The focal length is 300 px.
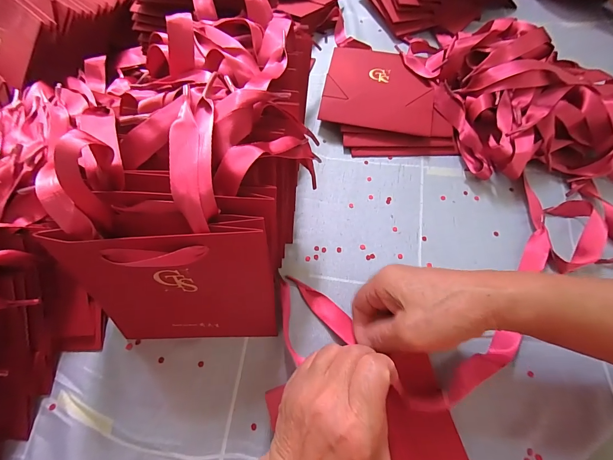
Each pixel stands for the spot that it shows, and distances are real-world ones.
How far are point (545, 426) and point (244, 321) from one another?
26.8 cm

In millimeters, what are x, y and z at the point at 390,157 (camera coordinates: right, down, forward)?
(106, -91, 374)

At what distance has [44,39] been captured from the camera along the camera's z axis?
33.5cm

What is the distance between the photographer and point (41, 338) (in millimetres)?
247

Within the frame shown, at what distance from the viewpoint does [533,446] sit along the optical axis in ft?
0.801

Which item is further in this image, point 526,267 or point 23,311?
point 526,267

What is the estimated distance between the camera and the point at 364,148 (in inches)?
14.78

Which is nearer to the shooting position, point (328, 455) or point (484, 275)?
point (328, 455)

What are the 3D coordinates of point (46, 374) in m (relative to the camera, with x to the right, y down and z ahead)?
(-0.220, 0.122, 0.252)

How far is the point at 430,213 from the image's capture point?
340 millimetres

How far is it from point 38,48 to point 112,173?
0.293 metres

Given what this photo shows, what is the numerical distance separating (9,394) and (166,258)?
0.184m

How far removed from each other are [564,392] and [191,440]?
0.321 meters

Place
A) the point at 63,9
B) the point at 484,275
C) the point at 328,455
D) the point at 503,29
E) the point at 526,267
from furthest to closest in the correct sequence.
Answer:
the point at 503,29 → the point at 63,9 → the point at 526,267 → the point at 484,275 → the point at 328,455

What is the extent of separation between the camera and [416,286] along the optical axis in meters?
0.215

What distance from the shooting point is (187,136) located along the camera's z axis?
0.190 metres

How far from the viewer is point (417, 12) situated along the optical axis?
0.478 metres

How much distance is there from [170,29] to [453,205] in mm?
325

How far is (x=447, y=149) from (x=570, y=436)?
30.5 centimetres

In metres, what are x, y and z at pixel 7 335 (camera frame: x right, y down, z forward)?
(-0.227, 0.081, 0.227)

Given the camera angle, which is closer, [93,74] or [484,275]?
[484,275]

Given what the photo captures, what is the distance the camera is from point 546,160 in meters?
0.352

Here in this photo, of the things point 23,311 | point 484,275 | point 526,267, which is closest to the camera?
point 484,275
